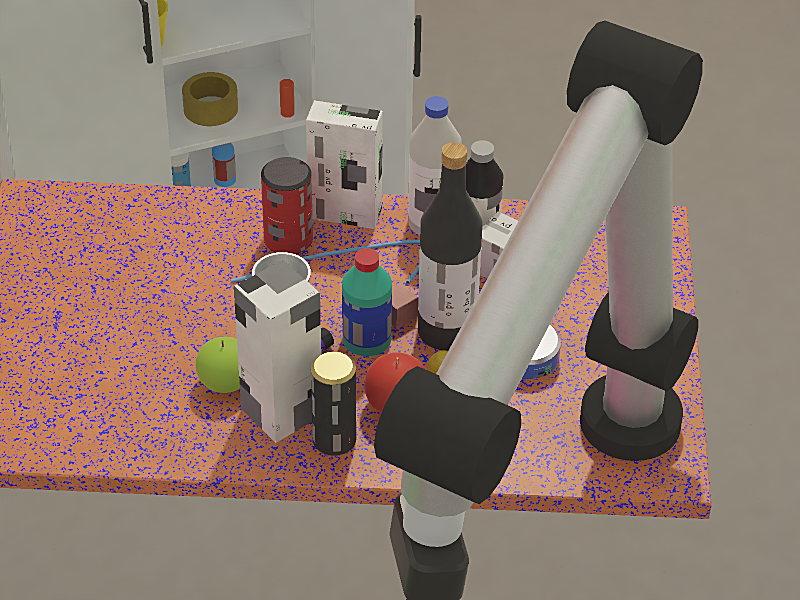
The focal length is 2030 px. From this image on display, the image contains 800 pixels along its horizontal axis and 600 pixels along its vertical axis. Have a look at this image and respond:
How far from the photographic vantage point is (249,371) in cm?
242.9

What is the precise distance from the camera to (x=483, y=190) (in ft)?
8.66

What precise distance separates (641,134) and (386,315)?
2.169 ft

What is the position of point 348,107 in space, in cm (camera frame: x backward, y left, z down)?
(-265.3, 6.7, -25.2)

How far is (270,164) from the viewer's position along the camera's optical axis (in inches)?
104.26

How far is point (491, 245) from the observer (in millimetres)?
2630

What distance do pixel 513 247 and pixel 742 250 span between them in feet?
6.90

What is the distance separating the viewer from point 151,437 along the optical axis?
2.47m

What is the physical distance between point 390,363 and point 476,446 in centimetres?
67.2

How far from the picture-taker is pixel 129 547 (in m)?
3.38

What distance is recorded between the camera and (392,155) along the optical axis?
364.1cm

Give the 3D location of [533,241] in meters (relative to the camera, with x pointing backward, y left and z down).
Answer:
(-1.890, -0.125, -0.055)

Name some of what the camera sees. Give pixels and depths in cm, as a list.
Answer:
- box [345, 163]: 267.1 cm

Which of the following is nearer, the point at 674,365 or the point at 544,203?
the point at 544,203

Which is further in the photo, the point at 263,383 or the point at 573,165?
the point at 263,383

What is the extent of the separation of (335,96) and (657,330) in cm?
153.9

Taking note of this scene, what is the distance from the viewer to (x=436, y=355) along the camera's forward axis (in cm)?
252.2
